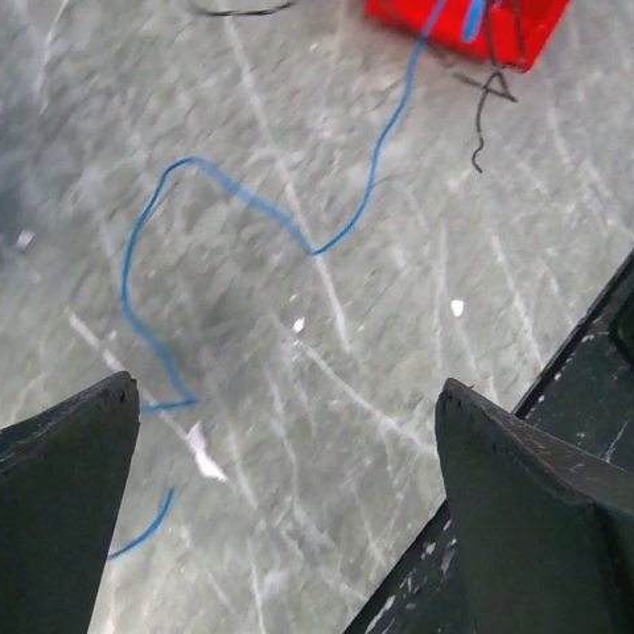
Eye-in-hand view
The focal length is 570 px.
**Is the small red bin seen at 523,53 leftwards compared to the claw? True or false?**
false

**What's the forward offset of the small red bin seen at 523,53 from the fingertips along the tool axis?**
11.0 in

